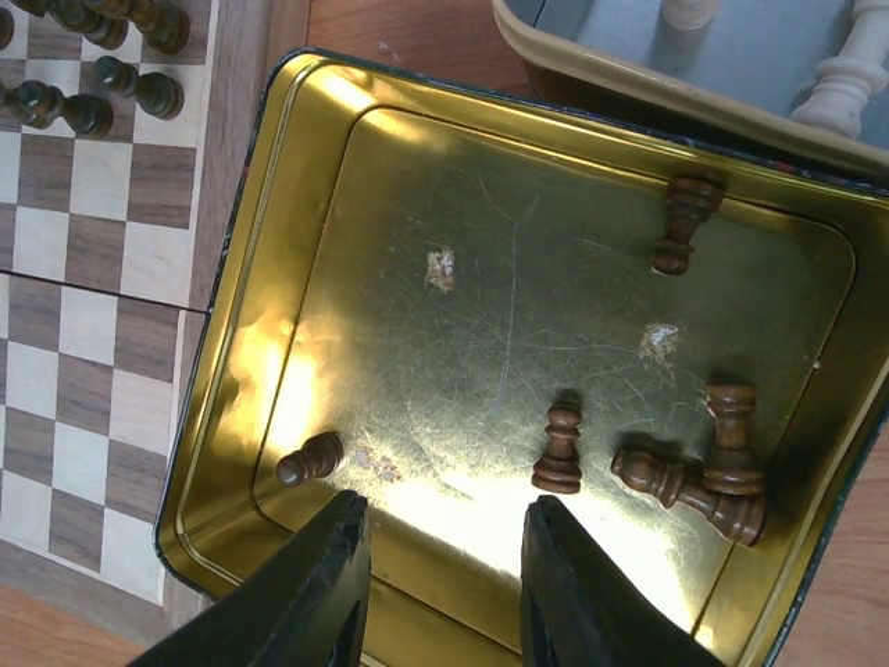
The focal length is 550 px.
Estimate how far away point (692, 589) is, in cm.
17.2
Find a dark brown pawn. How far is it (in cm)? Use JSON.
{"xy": [736, 514], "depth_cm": 15.2}
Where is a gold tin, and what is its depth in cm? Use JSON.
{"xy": [386, 174], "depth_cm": 19.6}
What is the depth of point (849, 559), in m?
0.161
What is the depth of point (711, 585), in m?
0.171
